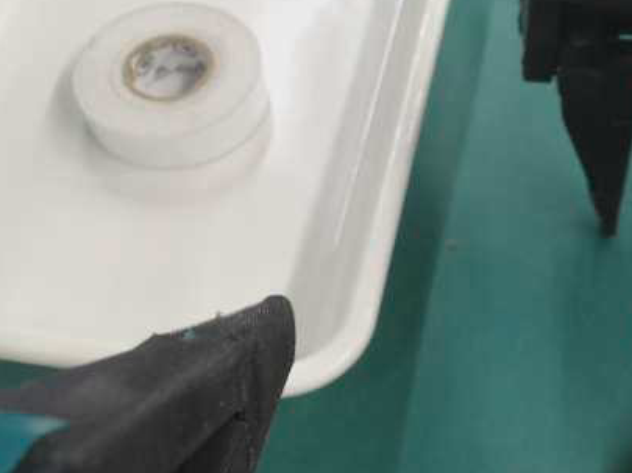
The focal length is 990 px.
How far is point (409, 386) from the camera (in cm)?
36.0
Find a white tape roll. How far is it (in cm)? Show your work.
Position in the image: (169, 85)
Edges: (79, 102), (260, 71)
Apparent size = sqrt((260 - 79)^2 + (102 - 71)^2) = 184 px
Physical size ≈ 7.3 cm
Depth = focal length * physical size / apparent size = 990 * 7.3 / 184 = 39.3 cm
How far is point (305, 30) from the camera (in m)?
0.450
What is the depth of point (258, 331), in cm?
14.5
